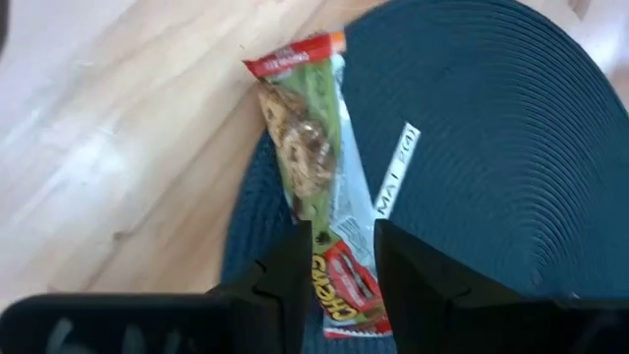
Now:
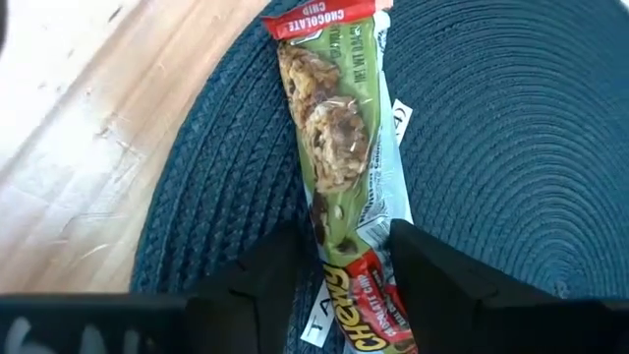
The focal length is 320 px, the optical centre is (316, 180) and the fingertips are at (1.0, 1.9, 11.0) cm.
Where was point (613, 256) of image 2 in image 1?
[577, 253]
